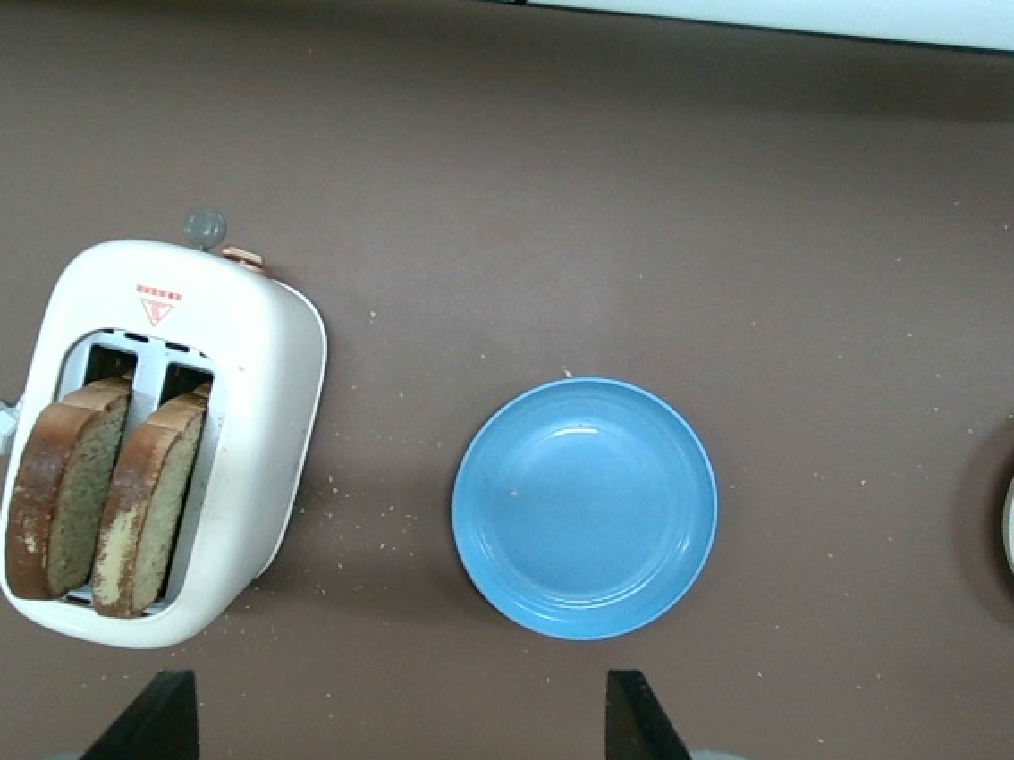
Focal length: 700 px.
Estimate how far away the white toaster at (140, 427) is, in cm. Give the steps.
True span ≈ 21.7 cm
Endpoints: (88, 638), (186, 246)
Apparent span = √((186 - 88)² + (638 - 246)²) = 404 px
Distance = focal length × true span / apparent span = 700 × 21.7 / 404 = 37.6 cm
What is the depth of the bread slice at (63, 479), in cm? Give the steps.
True span ≈ 10.2 cm
Endpoints: (35, 597), (85, 387)
Apparent span = √((85 - 35)² + (597 - 387)²) = 216 px
Distance = focal length × true span / apparent span = 700 × 10.2 / 216 = 33.1 cm
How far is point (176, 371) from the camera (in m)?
0.379
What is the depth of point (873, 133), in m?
0.529
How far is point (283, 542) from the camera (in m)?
0.535
